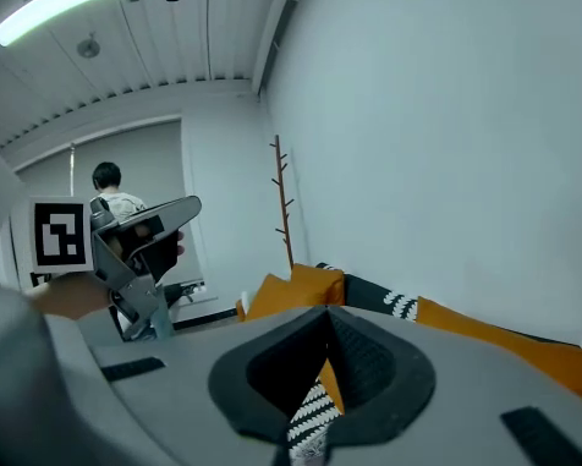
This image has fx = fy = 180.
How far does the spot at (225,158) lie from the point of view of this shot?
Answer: 2.028 m.
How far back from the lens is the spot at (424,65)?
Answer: That's 0.321 m.
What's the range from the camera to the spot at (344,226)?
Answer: The camera is 0.995 m from the spot at (344,226).
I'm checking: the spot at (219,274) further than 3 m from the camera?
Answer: No.
